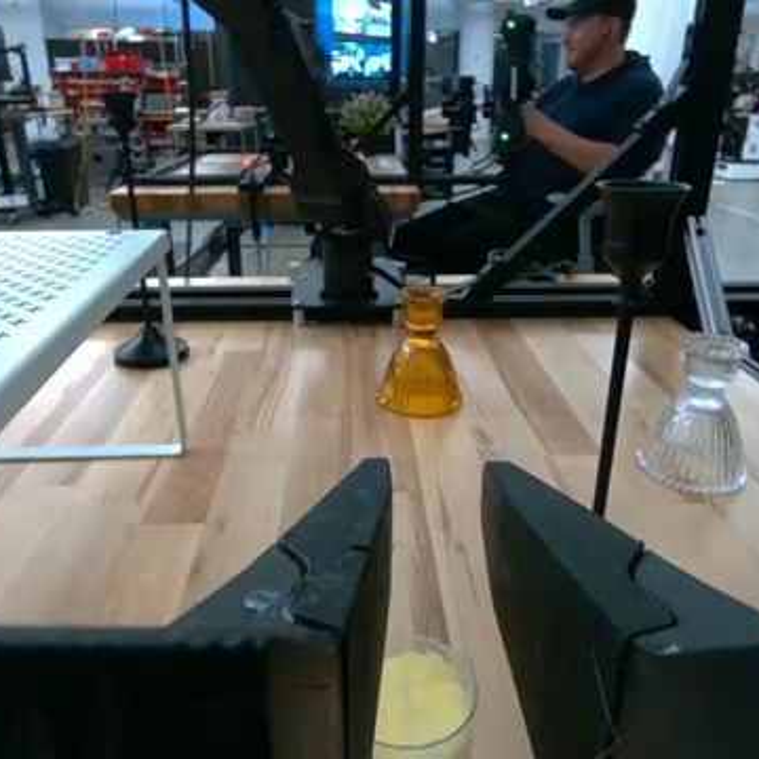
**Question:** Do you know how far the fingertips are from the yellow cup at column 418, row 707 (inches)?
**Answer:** 6.4

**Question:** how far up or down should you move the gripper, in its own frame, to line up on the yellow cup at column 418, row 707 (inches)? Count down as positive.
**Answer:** 5.3

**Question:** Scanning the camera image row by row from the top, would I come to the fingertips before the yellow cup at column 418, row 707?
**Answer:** yes

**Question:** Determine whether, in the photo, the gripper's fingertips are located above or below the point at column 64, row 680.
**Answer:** above

